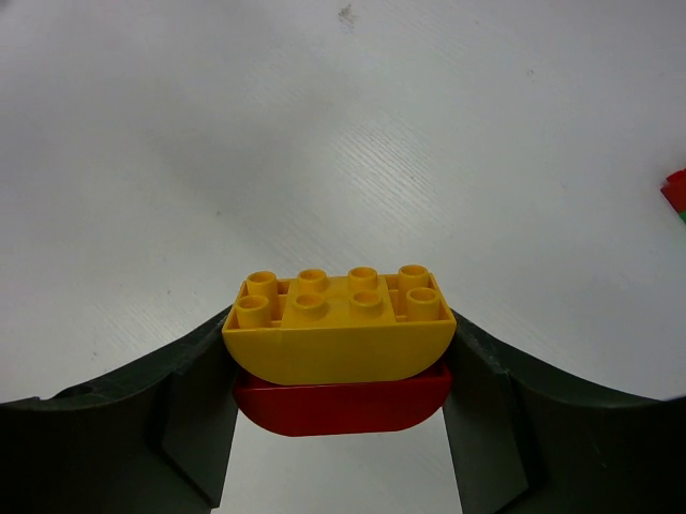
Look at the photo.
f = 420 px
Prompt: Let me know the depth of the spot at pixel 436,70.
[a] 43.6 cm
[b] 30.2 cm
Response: [b]

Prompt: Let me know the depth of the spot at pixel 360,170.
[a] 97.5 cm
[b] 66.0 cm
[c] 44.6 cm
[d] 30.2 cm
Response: [d]

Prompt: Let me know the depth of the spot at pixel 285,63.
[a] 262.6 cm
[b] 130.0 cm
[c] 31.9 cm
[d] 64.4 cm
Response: [c]

